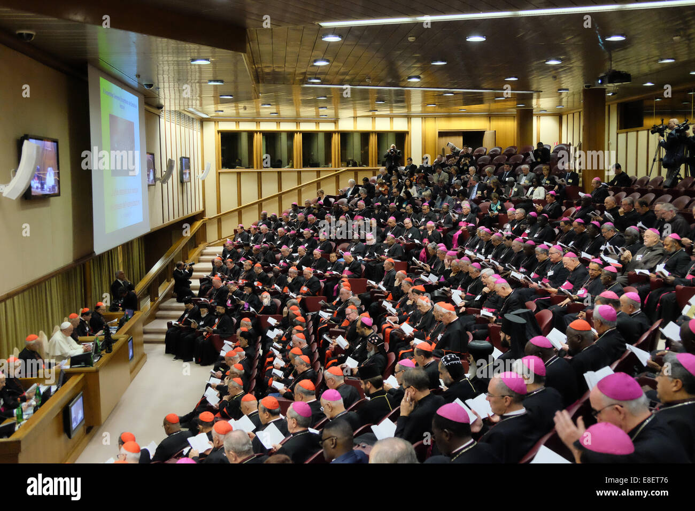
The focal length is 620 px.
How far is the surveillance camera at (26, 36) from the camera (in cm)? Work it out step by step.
Opposite edges: (15, 32), (35, 35)
Physical size ≈ 22.5 cm
Apparent size = √((35 − 15)² + (35 − 32)²) = 20 px
Distance from the camera = focal length × physical size ÷ apparent size = 620 × 22.5 ÷ 20 = 697.5 cm
